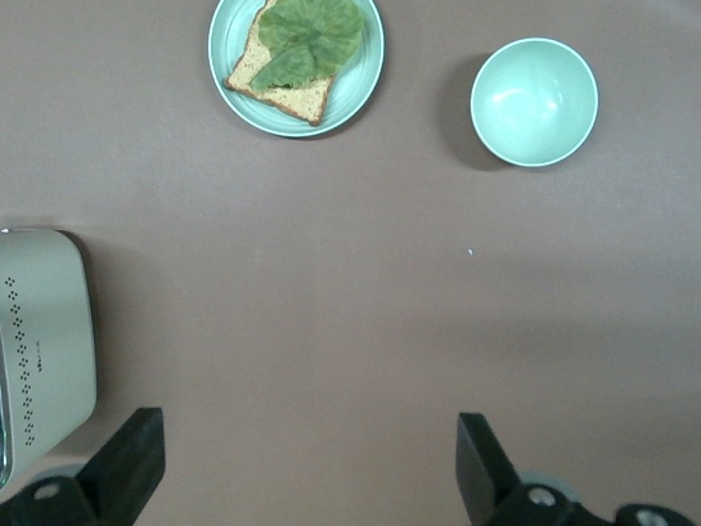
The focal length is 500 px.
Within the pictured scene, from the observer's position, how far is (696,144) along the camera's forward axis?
1.913 ft

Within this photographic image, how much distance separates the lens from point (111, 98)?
58.5 cm

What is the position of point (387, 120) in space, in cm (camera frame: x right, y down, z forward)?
(4.4, -16.8, 58.4)

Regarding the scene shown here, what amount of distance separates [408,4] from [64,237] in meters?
0.49

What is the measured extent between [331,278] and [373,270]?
5.2 cm

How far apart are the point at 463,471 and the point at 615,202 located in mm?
547

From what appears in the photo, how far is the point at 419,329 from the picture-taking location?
2.014 ft

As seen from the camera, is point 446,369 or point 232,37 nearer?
point 232,37

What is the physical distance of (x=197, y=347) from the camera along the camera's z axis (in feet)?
2.04

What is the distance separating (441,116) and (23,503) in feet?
1.83

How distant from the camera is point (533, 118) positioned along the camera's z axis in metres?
0.57

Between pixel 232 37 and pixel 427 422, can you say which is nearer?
pixel 232 37

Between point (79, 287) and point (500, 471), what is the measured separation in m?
0.58

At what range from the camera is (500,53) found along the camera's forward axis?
0.53 m

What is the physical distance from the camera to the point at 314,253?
23.80 inches

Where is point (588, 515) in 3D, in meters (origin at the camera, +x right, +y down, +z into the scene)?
(0.051, 0.054, 0.108)

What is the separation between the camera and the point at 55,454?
2.100ft

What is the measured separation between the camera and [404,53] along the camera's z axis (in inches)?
22.61

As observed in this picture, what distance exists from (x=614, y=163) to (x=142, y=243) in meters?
0.57

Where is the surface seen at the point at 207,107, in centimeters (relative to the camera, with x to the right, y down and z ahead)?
(-17.0, -18.5, 58.4)
